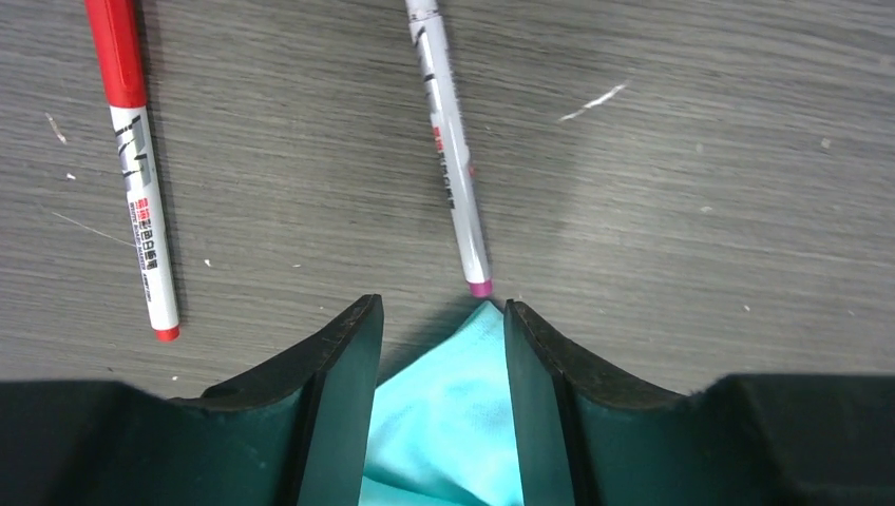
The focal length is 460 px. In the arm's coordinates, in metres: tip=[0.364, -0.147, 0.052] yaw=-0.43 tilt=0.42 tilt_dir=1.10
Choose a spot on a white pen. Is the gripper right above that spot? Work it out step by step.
White pen: pixel (426, 25)
Spot straight below the gripper: (439, 260)
Error right in the image: about -0.003 m
Error up in the image: about 0.085 m
Image right, in the arm's axes = (cos(yaw), sin(yaw)) = (cos(-0.43), sin(-0.43)) = (0.909, -0.417)
Image up, in the arm's axes = (-sin(yaw), cos(yaw)) = (0.417, 0.909)
Move = error right * image right + error up * image up = -0.003 * (0.909, -0.417) + 0.085 * (0.417, 0.909) = (0.033, 0.079) m
Goal = tip + move = (0.364, -0.147) + (0.033, 0.079) = (0.397, -0.068) m
Length of the move = sqrt(0.033^2 + 0.079^2) = 0.086 m
Lined up (within 0.02 m)? 0.086 >= 0.02, so no
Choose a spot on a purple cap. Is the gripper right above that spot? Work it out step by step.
Purple cap: pixel (479, 289)
Spot straight below the gripper: (439, 260)
Error right in the image: about 0.016 m
Error up in the image: about -0.008 m
Image right, in the arm's axes = (cos(yaw), sin(yaw)) = (cos(-0.43), sin(-0.43)) = (0.909, -0.417)
Image up, in the arm's axes = (-sin(yaw), cos(yaw)) = (0.417, 0.909)
Move = error right * image right + error up * image up = 0.016 * (0.909, -0.417) + (-0.008) * (0.417, 0.909) = (0.011, -0.014) m
Goal = tip + move = (0.364, -0.147) + (0.011, -0.014) = (0.375, -0.161) m
Length of the move = sqrt(0.011^2 + (-0.014)^2) = 0.018 m
Lined up (within 0.02 m)? 0.018 < 0.02, so yes
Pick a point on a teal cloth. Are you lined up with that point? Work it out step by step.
Teal cloth: pixel (442, 461)
Spot straight below the gripper: (439, 260)
Error right in the image: about 0.001 m
Error up in the image: about -0.110 m
Image right, in the arm's axes = (cos(yaw), sin(yaw)) = (cos(-0.43), sin(-0.43)) = (0.909, -0.417)
Image up, in the arm's axes = (-sin(yaw), cos(yaw)) = (0.417, 0.909)
Move = error right * image right + error up * image up = 0.001 * (0.909, -0.417) + (-0.110) * (0.417, 0.909) = (-0.045, -0.100) m
Goal = tip + move = (0.364, -0.147) + (-0.045, -0.100) = (0.319, -0.247) m
Length of the move = sqrt((-0.045)^2 + (-0.100)^2) = 0.110 m
Lined up (within 0.02 m)? 0.110 >= 0.02, so no
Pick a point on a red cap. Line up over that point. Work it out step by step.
Red cap: pixel (113, 42)
Spot straight below the gripper: (439, 260)
Error right in the image: about -0.098 m
Error up in the image: about 0.081 m
Image right, in the arm's axes = (cos(yaw), sin(yaw)) = (cos(-0.43), sin(-0.43)) = (0.909, -0.417)
Image up, in the arm's axes = (-sin(yaw), cos(yaw)) = (0.417, 0.909)
Move = error right * image right + error up * image up = -0.098 * (0.909, -0.417) + 0.081 * (0.417, 0.909) = (-0.055, 0.114) m
Goal = tip + move = (0.364, -0.147) + (-0.055, 0.114) = (0.309, -0.033) m
Length of the move = sqrt((-0.055)^2 + 0.114^2) = 0.127 m
Lined up before moving (within 0.02 m)? 0.127 >= 0.02, so no
